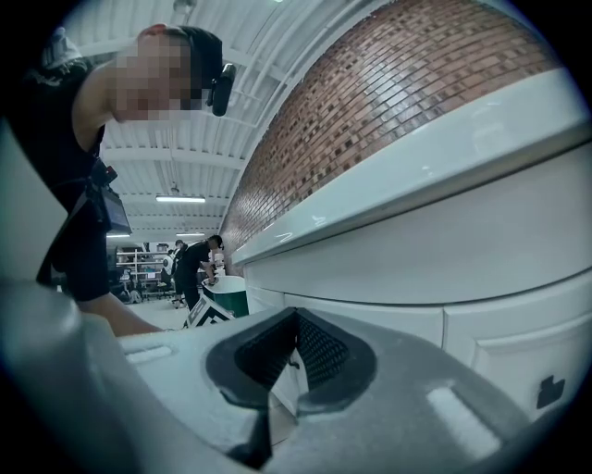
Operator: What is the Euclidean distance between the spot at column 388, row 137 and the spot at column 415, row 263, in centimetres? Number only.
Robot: 69
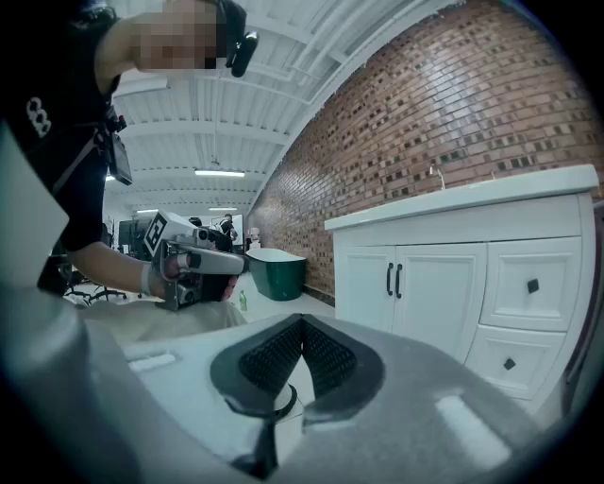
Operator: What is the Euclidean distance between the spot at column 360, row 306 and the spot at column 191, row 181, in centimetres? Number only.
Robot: 527
